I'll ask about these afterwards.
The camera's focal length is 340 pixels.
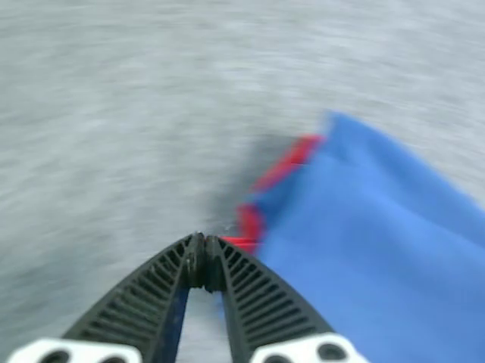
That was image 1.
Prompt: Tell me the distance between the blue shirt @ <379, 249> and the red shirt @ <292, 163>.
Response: 8.0 cm

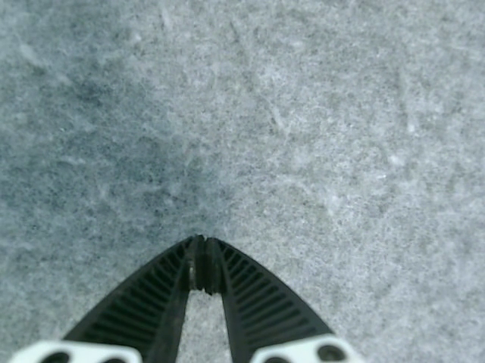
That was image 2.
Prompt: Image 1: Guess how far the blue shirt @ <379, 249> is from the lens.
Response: 22.8 cm

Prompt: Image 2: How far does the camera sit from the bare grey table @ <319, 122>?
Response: 13.8 cm

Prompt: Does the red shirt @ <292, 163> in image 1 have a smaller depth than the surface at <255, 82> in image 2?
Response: No

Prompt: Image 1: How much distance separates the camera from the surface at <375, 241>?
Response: 22.9 cm

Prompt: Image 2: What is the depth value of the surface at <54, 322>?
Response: 13.0 cm

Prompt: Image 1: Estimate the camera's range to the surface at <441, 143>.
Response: 26.9 cm

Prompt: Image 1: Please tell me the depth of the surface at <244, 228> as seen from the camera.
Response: 23.2 cm

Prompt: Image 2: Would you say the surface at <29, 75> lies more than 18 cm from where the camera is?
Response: No

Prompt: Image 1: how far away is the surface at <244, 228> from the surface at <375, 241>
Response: 8.7 cm

